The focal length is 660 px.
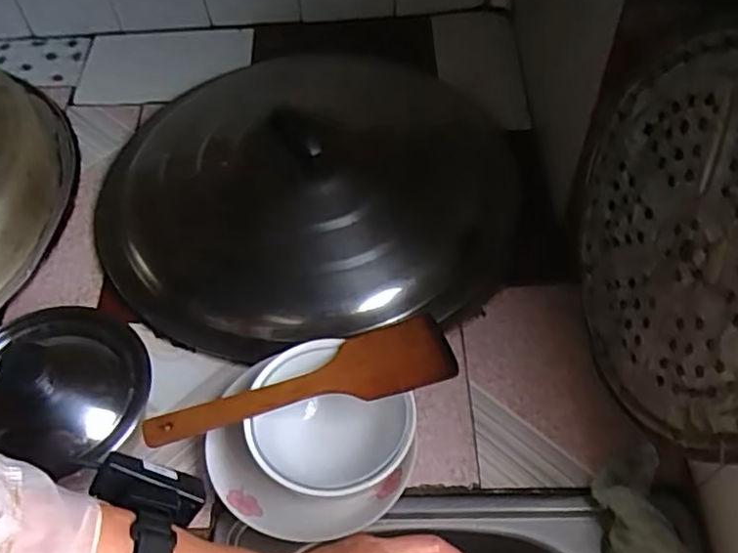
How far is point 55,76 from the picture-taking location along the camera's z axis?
98.9cm

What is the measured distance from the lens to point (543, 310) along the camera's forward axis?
2.301ft

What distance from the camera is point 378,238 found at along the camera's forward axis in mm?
691

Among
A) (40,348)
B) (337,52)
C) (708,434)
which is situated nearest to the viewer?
(708,434)

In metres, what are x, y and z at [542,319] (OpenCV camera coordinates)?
(0.182, 0.048, 0.696)

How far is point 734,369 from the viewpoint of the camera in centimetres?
48.1

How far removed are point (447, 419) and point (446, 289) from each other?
14.5 centimetres

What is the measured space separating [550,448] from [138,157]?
0.596 metres

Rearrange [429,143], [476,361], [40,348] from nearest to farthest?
[40,348], [476,361], [429,143]

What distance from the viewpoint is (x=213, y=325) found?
0.673 metres

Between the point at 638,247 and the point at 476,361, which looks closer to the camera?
the point at 638,247

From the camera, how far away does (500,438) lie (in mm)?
615

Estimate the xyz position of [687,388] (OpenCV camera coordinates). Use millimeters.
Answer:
(253, 91, 526)

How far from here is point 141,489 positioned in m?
0.398

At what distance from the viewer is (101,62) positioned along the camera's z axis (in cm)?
108.0

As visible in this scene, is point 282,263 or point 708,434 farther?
point 282,263

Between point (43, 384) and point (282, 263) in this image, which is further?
point (282, 263)

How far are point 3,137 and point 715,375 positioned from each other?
0.841 metres

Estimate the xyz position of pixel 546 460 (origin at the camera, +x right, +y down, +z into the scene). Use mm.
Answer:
(163, 171, 594)

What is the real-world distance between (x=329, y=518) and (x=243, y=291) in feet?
0.818

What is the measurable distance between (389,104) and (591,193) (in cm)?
32.4

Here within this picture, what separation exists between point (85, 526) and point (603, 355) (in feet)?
1.601

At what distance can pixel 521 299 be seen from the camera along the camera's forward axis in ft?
2.333
